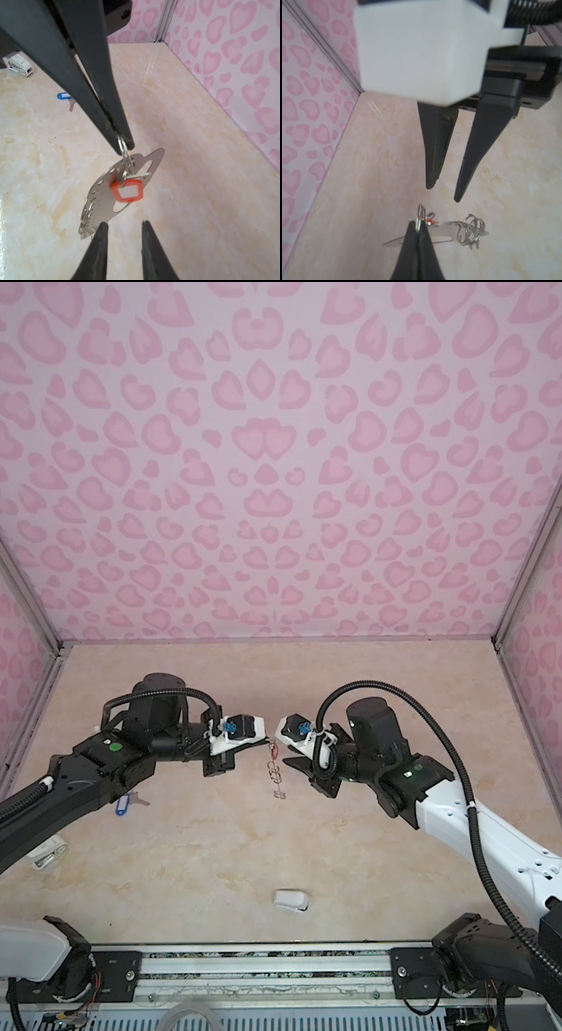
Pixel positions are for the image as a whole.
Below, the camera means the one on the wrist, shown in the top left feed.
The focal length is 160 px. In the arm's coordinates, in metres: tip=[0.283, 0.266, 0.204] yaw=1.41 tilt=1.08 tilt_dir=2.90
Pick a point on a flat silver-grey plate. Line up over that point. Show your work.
Flat silver-grey plate: pixel (105, 194)
Where the gripper would land: (103, 247)
Error right in the image ≈ -0.010 m
Error up in the image ≈ 0.025 m
Image right, in the arm's axes = (cos(yaw), sin(yaw)) = (cos(1.41), sin(1.41)) = (0.160, 0.987)
Image up, in the arm's axes = (-sin(yaw), cos(yaw)) = (-0.987, 0.160)
Move = error right * image right + error up * image up = -0.010 * (0.160, 0.987) + 0.025 * (-0.987, 0.160) = (-0.026, -0.006) m
New position = tip + move = (0.283, 0.266) + (-0.026, -0.006) = (0.257, 0.260) m
Distance to move = sqrt((-0.026)^2 + (-0.006)^2) = 0.027 m
Already lined up (within 0.02 m)? 0.027 >= 0.02, so no
